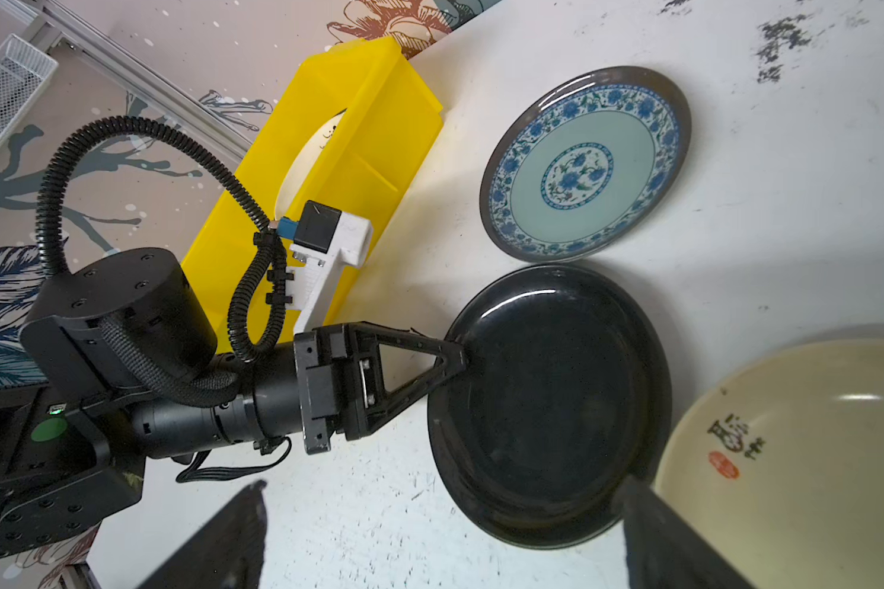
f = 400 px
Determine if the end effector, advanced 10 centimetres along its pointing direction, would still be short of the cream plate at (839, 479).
Nope.
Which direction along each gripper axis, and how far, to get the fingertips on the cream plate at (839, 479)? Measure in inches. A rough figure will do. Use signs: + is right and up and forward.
[6, -2, 2]
